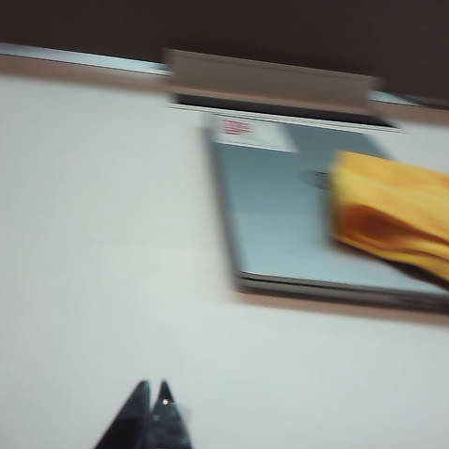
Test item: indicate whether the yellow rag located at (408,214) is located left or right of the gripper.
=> Looks like right.
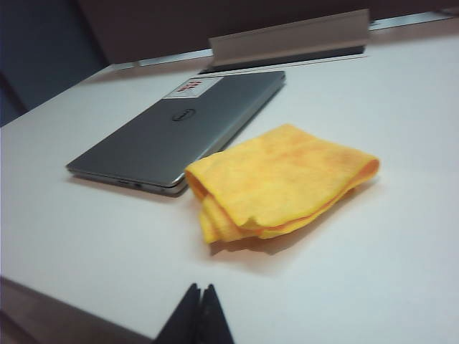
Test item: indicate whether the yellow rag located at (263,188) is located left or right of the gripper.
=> Looks like right.
